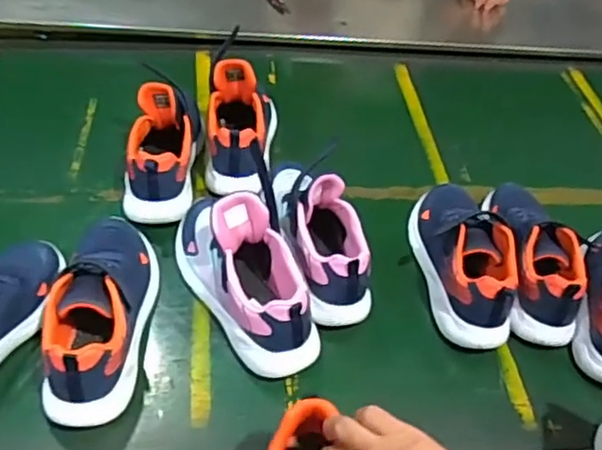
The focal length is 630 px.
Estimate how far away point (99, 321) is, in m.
0.619
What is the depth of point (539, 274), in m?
0.754
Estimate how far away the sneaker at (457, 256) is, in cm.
77.3
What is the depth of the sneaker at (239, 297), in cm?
69.4
